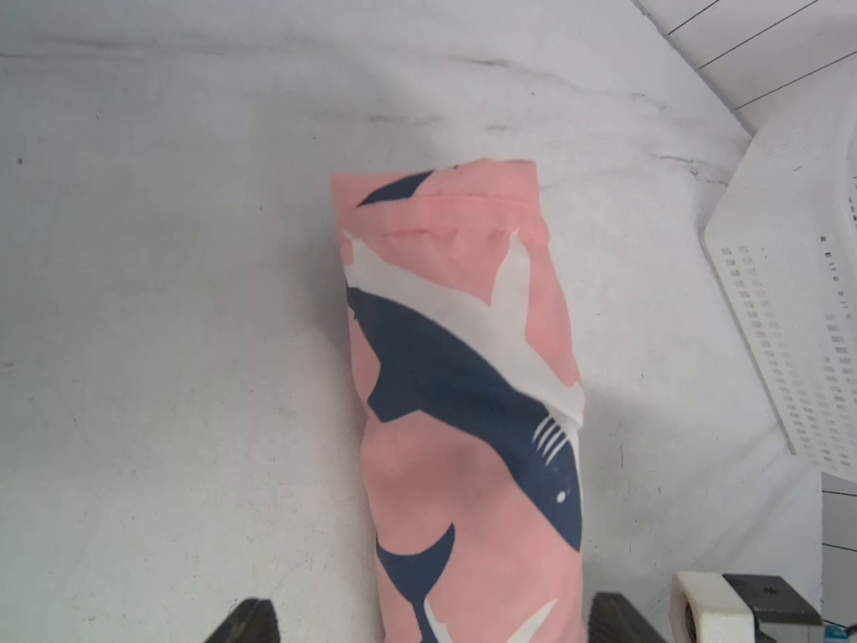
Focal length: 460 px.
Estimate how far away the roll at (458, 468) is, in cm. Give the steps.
Actual size ~ 7.3 cm
Opposite edges: (364, 478), (576, 456)
Size in pixels = sqrt((576 - 364)**2 + (478 - 456)**2) = 213 px
Depth = focal length * actual size / size in pixels = 460 * 7.3 / 213 = 15.8 cm
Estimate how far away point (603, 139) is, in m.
0.324
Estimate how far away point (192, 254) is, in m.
0.171
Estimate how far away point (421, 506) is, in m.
0.154
